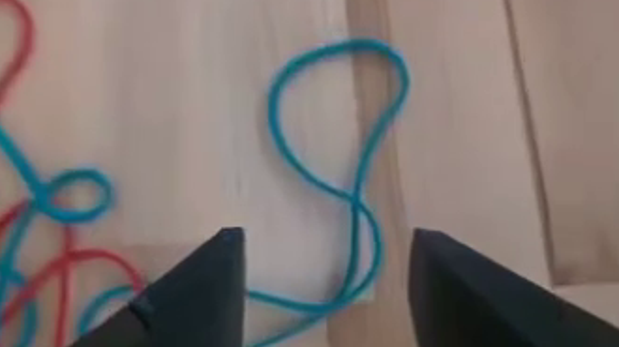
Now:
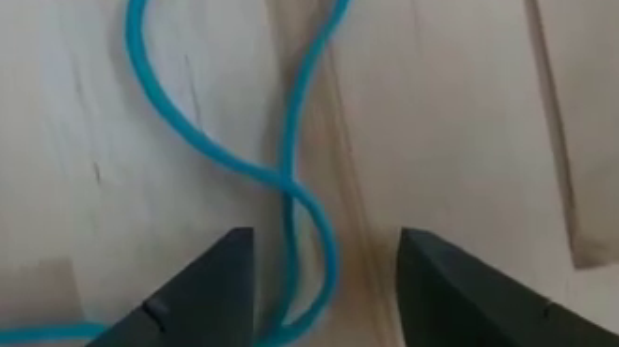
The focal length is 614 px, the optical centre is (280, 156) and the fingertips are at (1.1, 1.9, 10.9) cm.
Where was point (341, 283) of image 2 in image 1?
[385, 267]
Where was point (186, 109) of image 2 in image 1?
[297, 150]
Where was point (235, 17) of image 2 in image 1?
[336, 98]
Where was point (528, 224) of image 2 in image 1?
[519, 249]
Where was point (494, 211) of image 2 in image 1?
[493, 236]
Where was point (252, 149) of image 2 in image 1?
[336, 177]
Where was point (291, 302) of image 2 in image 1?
[351, 276]
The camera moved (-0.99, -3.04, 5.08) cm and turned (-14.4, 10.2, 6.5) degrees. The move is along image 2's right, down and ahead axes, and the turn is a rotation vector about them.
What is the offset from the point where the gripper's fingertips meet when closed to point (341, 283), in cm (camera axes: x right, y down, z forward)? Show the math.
Match in image 1: (385, 267)
Lens distortion: small
Without the rotation = (385, 267) rotated by (14.4, -10.2, -6.5) degrees = (277, 105)
Parallax in y = 105 - 283 = -178 px
Pixels from centre = 105 - 156 = -51 px
Depth = (focal length * move down - pixels from centre * move ahead) / parallax = (614 * (-3.04) - (-51) * 5.08) / (-178) = (-1866.56 - (-259.08)) / (-178) = -1607.48 / (-178) = 9.0 cm
Right of the camera = (x - centre x) * depth / focal length = (341 - 280) * 9.0 / 614 = 0.9 cm
Down from the camera = (y - centre y) * depth / focal length = (283 - 156) * 9.0 / 614 = 1.9 cm
Offset = (right, down, depth) - fingertips = (0.9, 1.9, 9.0) - (1.1, 1.9, 10.9) = (-0.2, 0.0, -1.9) cm
Would the fingertips close on that exact spot? yes
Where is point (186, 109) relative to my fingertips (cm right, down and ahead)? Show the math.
Match in image 1: (297, 150)
Lens distortion: small
Without the rotation = (297, 150) rotated by (14.4, -10.2, -6.5) degrees = (175, -5)
Parallax in y = -5 - 109 = -114 px
Pixels from centre = -5 - 156 = -161 px
Depth = (focal length * move down - pixels from centre * move ahead) / parallax = (614 * (-3.04) - (-161) * 5.08) / (-114) = (-1866.56 - (-817.88)) / (-114) = -1048.68 / (-114) = 9.2 cm
Right of the camera = (x - centre x) * depth / focal length = (186 - 280) * 9.2 / 614 = -1.4 cm
Down from the camera = (y - centre y) * depth / focal length = (109 - 156) * 9.2 / 614 = -0.7 cm
Offset = (right, down, depth) - fingertips = (-1.4, -0.7, 9.2) - (1.1, 1.9, 10.9) = (-2.5, -2.6, -1.7) cm
Would the fingertips close on that exact spot? no
